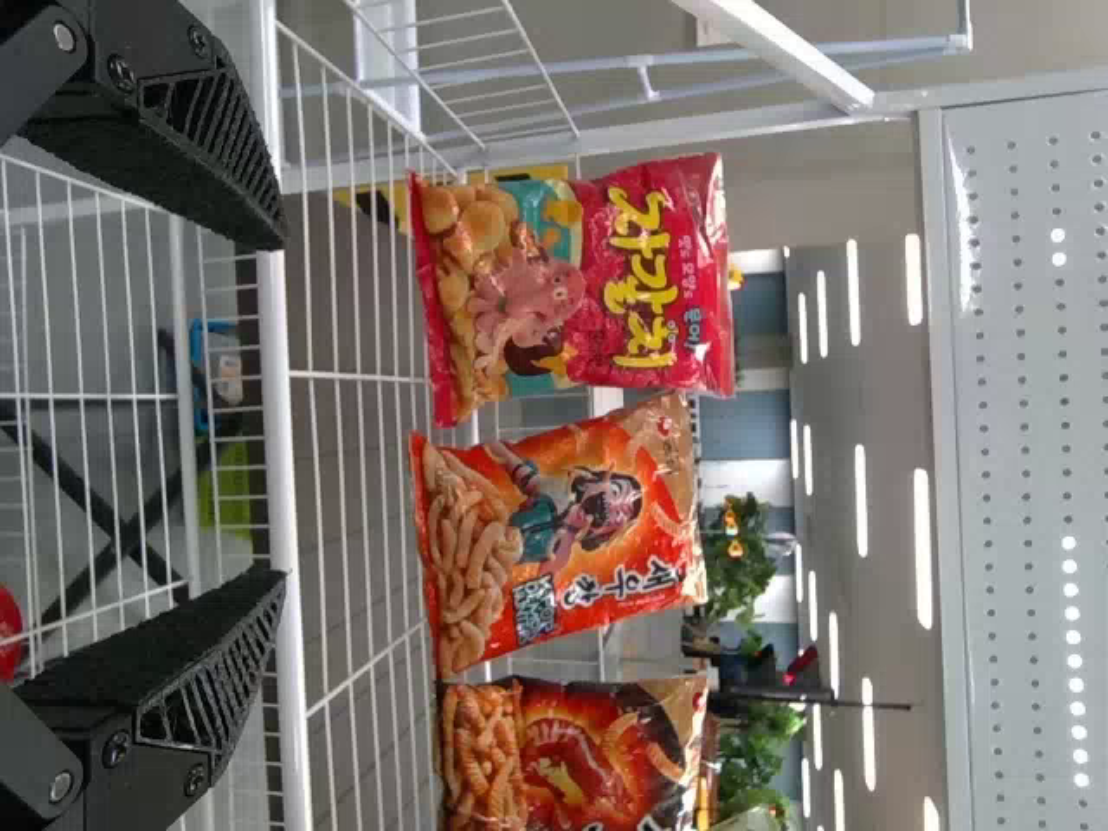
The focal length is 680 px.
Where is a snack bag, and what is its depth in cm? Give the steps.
Pixel: (560, 284)
Opposite edges: (424, 301), (726, 280)
Size in the image = √((726 − 424)² + (301 − 280)²) = 303 px
True size ≈ 21.0 cm
Depth = focal length × true size / size in the image = 680 × 21.0 / 303 = 47.1 cm
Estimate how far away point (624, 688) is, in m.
0.47
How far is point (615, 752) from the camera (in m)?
0.46
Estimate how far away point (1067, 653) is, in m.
0.46
